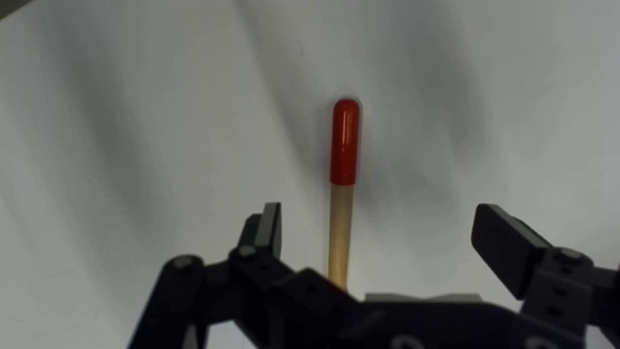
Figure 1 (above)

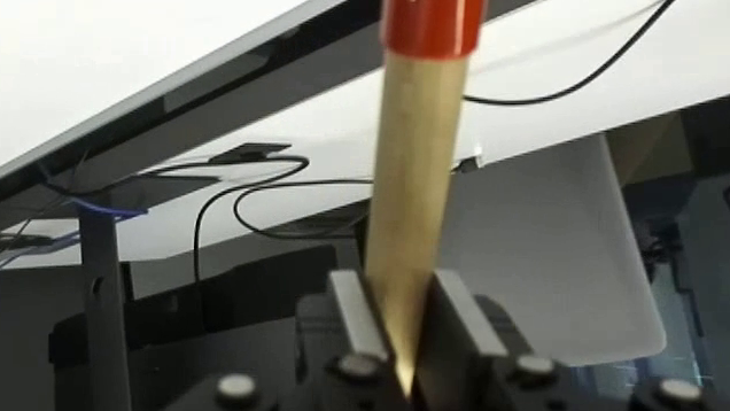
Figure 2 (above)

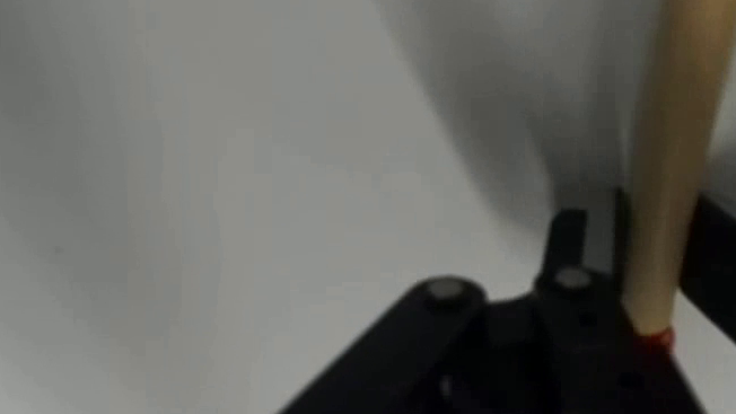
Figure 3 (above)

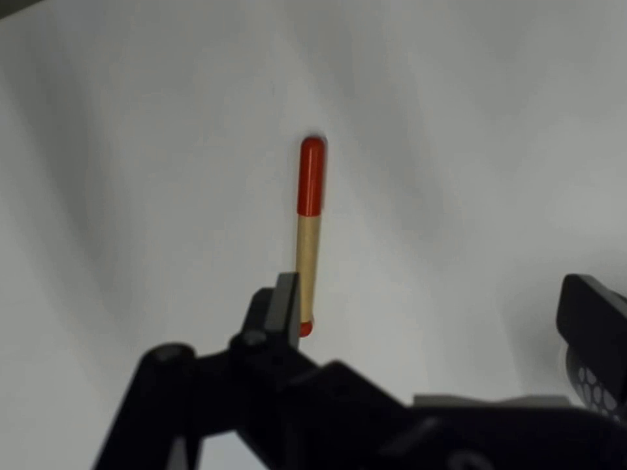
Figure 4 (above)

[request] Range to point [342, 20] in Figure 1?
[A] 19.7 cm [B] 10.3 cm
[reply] A
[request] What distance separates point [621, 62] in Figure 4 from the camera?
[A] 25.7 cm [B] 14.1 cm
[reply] A
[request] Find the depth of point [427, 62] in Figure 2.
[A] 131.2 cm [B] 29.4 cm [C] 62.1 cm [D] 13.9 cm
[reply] D
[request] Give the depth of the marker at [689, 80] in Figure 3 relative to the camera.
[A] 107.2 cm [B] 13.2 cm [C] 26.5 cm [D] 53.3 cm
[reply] B
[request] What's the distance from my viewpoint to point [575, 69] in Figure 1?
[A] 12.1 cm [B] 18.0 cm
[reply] B
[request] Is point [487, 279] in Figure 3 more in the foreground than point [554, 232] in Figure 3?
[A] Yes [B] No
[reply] B
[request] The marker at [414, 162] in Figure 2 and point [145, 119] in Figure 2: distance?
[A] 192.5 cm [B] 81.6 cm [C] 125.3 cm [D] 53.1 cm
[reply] B
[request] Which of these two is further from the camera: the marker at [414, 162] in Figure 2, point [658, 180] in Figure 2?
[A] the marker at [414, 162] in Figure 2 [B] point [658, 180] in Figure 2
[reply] B
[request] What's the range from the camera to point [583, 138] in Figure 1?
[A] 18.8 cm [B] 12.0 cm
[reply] A
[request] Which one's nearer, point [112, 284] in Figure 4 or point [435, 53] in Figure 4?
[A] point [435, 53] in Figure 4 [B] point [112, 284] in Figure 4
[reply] A
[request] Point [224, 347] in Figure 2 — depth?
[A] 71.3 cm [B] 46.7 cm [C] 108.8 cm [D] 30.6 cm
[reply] C
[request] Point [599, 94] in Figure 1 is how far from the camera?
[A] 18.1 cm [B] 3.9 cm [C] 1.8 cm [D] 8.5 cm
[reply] A
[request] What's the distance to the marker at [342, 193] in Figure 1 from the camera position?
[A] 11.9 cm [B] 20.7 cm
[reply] B
